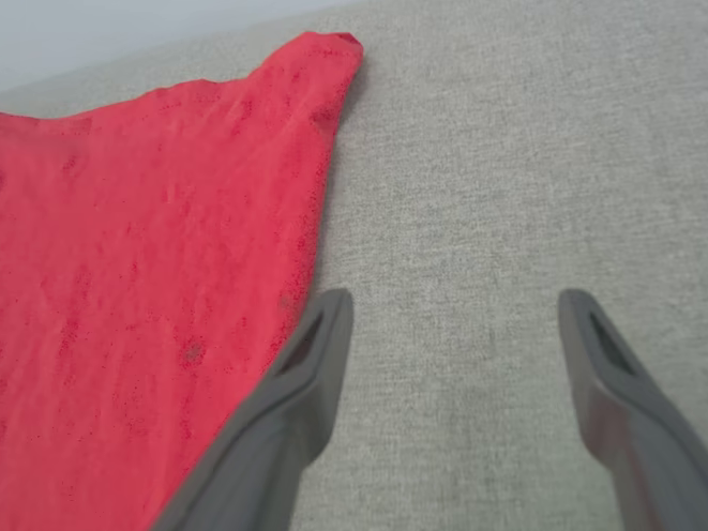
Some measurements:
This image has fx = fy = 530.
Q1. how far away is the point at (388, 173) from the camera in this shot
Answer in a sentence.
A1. It's about 21.6 cm away.

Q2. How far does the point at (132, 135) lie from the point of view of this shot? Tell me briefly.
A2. Estimated at 29.7 cm.

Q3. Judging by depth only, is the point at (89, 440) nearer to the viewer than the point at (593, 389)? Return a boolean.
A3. False

